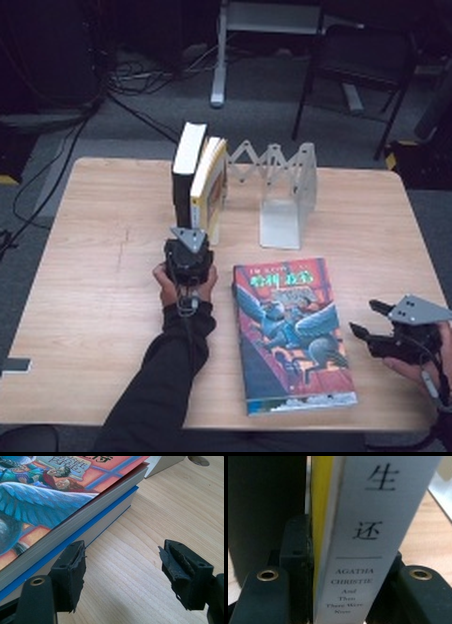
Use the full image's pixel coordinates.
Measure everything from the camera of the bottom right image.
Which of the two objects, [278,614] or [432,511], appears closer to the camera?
[278,614]

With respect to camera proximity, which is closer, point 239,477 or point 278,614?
point 278,614

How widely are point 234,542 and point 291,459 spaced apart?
0.05 metres

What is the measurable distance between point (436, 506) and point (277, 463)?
0.598 ft

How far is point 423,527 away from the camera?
0.696 ft

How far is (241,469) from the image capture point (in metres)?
0.09

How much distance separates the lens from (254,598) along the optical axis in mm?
62

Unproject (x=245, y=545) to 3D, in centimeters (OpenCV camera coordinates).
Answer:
(-4.4, 0.2, 11.4)

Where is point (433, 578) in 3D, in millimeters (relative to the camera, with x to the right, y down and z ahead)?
(27, 11, 77)

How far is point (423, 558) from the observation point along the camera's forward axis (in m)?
0.19

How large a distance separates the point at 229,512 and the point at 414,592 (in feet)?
0.25

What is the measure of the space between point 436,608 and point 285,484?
6.5cm

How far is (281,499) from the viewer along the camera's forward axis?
0.10m

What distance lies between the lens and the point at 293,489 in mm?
97

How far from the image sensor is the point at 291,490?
97mm

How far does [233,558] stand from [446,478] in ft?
0.61

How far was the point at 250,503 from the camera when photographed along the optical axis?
0.10 m

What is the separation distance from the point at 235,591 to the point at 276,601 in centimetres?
9.5

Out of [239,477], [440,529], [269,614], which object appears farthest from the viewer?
[440,529]

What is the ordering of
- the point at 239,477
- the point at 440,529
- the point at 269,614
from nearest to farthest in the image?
the point at 269,614
the point at 239,477
the point at 440,529

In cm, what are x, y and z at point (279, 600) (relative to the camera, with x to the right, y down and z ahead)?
(-1.5, 1.5, 6.3)

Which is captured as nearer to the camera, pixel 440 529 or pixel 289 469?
pixel 289 469

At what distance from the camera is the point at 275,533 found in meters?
0.11
